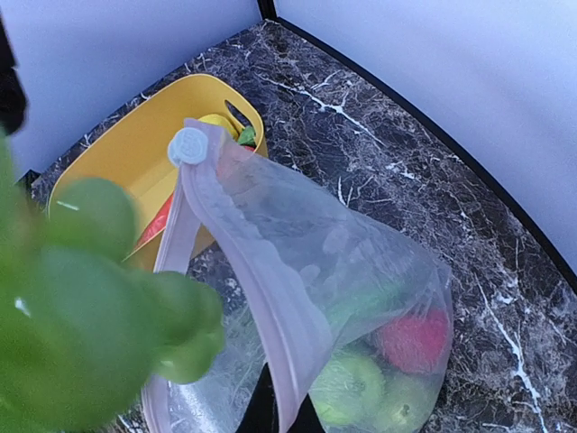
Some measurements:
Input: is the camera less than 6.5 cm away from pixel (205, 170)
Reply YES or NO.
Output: NO
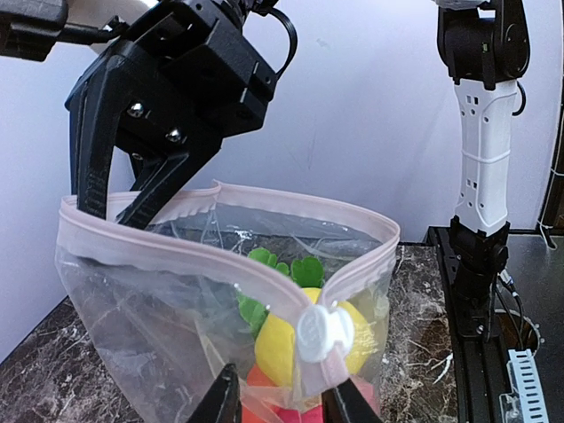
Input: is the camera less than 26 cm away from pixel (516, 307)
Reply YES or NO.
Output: NO
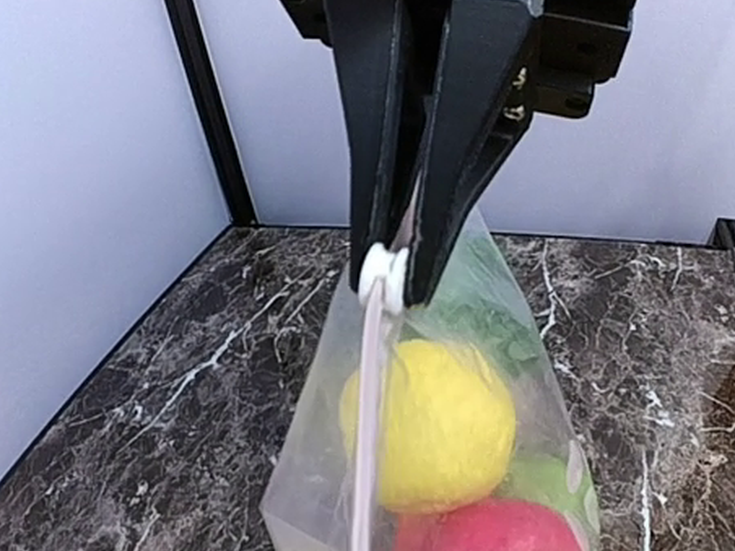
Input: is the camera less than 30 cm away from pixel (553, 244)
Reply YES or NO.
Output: NO
